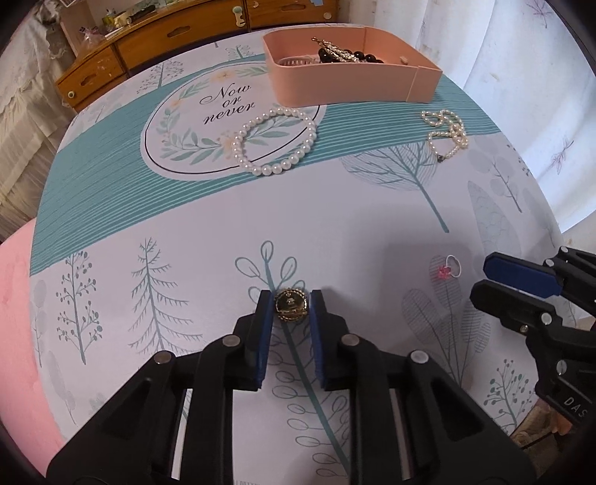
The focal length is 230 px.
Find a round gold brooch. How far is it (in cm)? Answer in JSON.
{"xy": [290, 302], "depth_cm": 12.8}
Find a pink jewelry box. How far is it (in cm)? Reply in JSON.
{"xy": [309, 84], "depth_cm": 17.1}
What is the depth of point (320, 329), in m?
0.088
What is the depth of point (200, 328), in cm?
12.6
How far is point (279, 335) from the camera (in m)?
0.124
